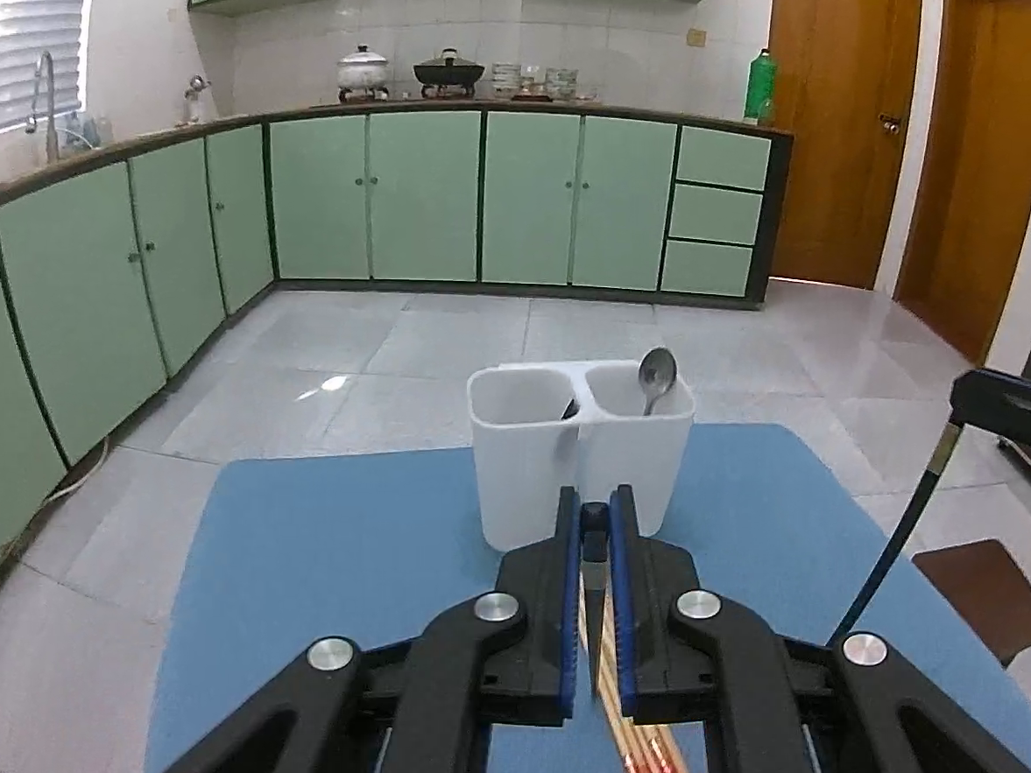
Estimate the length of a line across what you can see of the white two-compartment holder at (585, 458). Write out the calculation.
Physical span ~ 14.2 cm
Opposite edges: (472, 461), (688, 438)
Span in pixels = sqrt((688 - 472)**2 + (461 - 438)**2) = 217 px
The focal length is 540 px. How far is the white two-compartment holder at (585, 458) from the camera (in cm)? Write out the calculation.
Depth = focal length * physical span / span in pixels = 540 * 14.2 / 217 = 35.3 cm
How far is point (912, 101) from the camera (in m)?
2.256
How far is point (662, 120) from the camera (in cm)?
183.8
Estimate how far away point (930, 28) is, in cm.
200.0
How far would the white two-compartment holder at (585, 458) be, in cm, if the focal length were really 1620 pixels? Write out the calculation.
Depth = focal length * physical span / span in pixels = 1620 * 14.2 / 217 = 106.0 cm
